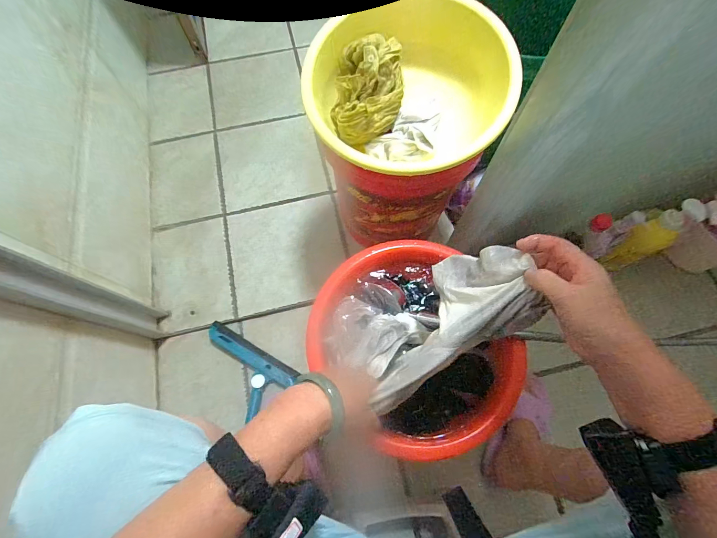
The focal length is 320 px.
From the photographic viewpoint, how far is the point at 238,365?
2.429 ft

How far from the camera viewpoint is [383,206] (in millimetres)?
623

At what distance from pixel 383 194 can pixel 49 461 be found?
53.9 cm

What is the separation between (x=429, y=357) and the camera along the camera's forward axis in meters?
0.37

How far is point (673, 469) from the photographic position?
243mm

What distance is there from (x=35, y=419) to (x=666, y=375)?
0.72 metres

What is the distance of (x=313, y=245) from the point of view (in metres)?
0.84

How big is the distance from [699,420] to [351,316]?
1.277ft

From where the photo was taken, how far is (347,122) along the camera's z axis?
20.90 inches

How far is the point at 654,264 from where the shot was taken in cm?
84.8

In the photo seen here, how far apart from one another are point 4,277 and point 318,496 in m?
0.49

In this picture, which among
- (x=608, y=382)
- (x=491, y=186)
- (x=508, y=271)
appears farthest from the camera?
(x=491, y=186)

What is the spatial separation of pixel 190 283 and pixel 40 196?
322mm

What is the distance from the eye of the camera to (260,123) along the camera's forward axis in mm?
992

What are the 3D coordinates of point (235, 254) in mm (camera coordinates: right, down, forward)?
(-316, -39, 826)

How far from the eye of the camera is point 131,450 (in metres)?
0.28

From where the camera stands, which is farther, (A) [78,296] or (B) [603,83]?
(A) [78,296]

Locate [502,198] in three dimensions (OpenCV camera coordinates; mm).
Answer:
(254, -124, 570)

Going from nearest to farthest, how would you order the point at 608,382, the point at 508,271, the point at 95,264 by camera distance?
the point at 608,382 → the point at 508,271 → the point at 95,264

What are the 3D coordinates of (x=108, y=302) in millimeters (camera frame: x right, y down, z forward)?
(-474, 63, 612)

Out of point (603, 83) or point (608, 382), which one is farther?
point (603, 83)

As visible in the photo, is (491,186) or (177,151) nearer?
(491,186)

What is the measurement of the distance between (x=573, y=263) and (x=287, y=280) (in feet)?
2.06
